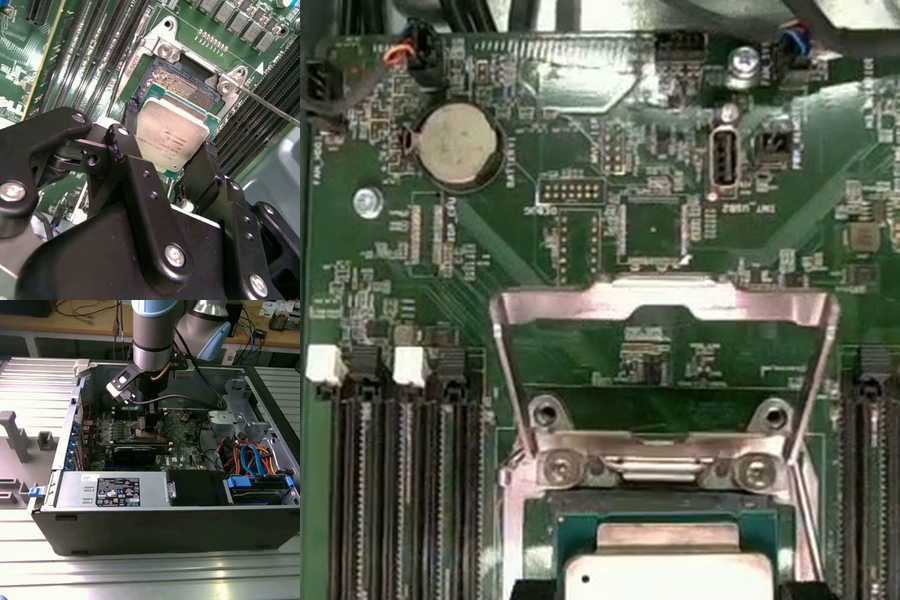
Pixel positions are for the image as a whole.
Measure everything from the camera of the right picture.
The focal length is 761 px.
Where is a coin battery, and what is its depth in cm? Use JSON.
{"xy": [462, 143], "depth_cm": 18.6}
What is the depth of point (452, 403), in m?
0.18
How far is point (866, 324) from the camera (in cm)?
18.4
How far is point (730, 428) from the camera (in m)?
0.18
